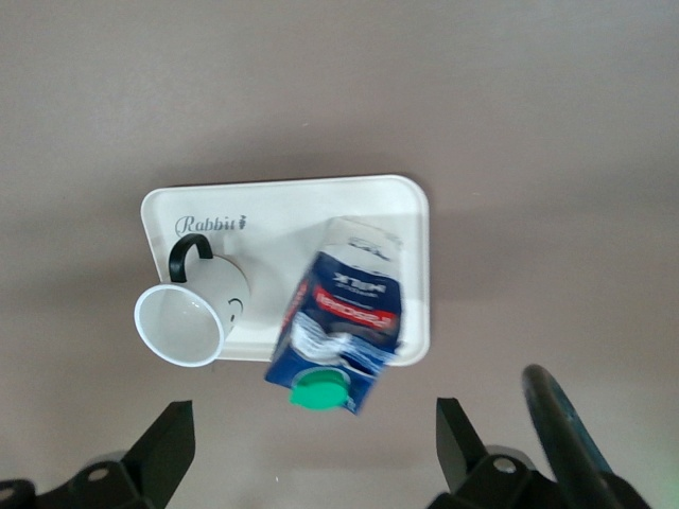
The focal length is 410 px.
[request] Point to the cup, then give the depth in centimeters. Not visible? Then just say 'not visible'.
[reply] (190, 318), 44.6 cm
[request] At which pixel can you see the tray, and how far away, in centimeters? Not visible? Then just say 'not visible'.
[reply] (277, 208), 42.5 cm
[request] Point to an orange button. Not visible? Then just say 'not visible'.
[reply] not visible
